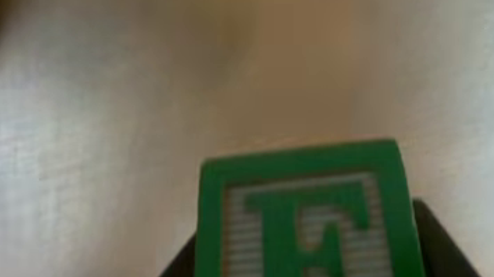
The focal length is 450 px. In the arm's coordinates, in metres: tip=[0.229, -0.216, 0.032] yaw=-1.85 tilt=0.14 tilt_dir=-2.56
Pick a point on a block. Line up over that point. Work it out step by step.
Block: at (308, 247)
Going straight down, the gripper lands at: (288, 112)
Gap right in the image ≈ -0.001 m
Gap up in the image ≈ 0.022 m (as if seen from straight overhead; perspective puts the point's pixel below the landing spot)
Image right, in the arm's axes = (cos(yaw), sin(yaw)) = (cos(-1.85), sin(-1.85)) = (-0.276, -0.961)
Image up, in the arm's axes = (-sin(yaw), cos(yaw)) = (0.961, -0.276)
Move = gap right × image right + gap up × image up = -0.001 × (-0.276, -0.961) + 0.022 × (0.961, -0.276) = (0.021, -0.005) m
Goal = tip + move = (0.229, -0.216) + (0.021, -0.005) = (0.250, -0.221) m
Distance to move = √(0.021² + (-0.005)²) = 0.022 m
Already lined up (within 0.02 m)? 0.022 ≥ 0.02, so no
